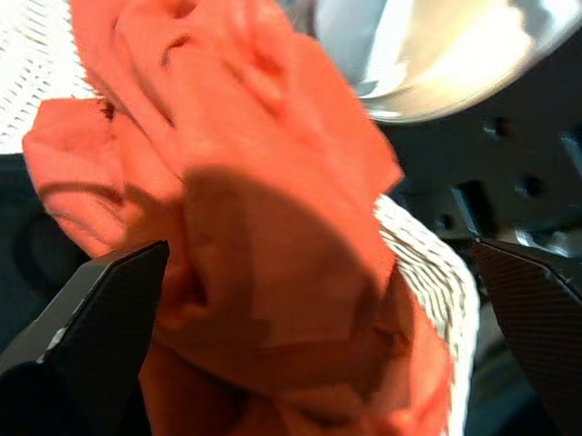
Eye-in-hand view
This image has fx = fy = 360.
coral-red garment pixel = (265, 209)
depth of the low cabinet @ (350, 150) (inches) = Not visible
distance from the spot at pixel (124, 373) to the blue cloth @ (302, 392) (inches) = No blue cloth in this image
